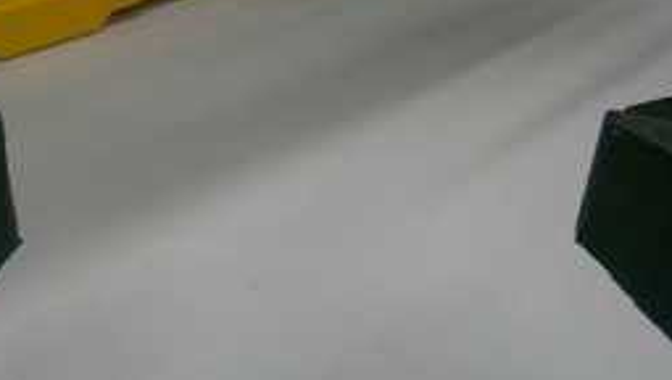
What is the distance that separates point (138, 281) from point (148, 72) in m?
0.119

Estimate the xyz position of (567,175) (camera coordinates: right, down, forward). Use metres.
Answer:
(0.086, -0.006, 0.227)

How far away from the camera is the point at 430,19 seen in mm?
318

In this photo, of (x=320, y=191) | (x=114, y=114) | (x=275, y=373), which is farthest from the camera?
(x=114, y=114)

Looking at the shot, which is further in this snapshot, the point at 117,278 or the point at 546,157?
the point at 546,157

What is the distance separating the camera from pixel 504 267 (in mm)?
188

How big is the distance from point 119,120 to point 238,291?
99 millimetres

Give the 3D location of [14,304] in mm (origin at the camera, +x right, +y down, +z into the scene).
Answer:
(-92, 33, 155)

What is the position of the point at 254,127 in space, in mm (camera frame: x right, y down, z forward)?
(-33, -25, 229)

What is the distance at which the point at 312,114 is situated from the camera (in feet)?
0.784

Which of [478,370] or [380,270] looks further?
[380,270]

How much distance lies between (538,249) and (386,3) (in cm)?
18.5

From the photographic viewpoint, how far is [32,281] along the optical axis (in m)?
0.162

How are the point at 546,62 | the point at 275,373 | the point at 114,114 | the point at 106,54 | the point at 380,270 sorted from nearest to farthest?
the point at 275,373 < the point at 380,270 < the point at 114,114 < the point at 106,54 < the point at 546,62

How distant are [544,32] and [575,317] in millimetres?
190

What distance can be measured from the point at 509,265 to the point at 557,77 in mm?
131

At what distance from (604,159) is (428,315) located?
93 mm

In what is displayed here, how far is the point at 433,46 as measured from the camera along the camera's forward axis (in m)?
0.294

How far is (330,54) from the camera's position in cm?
27.8

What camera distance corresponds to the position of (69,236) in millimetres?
176

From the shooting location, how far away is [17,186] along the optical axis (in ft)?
0.620

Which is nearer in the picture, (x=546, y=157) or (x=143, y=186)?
(x=143, y=186)

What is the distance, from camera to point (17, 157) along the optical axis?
0.656 feet
